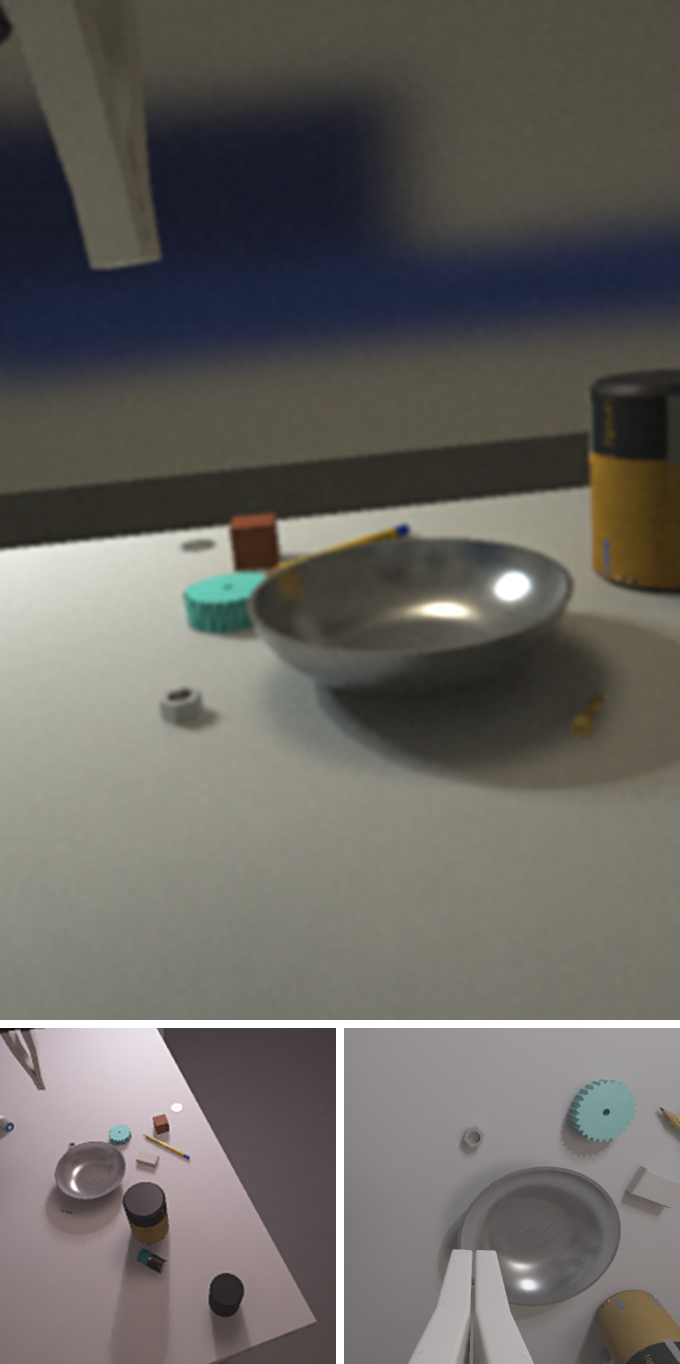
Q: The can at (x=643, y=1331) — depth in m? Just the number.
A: 0.309
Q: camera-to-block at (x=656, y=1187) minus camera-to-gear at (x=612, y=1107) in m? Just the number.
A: 0.040
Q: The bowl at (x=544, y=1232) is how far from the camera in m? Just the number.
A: 0.314
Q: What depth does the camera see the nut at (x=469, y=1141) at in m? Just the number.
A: 0.262
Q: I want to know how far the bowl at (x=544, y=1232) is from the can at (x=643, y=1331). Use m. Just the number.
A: 0.131
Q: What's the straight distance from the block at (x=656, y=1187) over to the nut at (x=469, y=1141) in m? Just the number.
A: 0.177
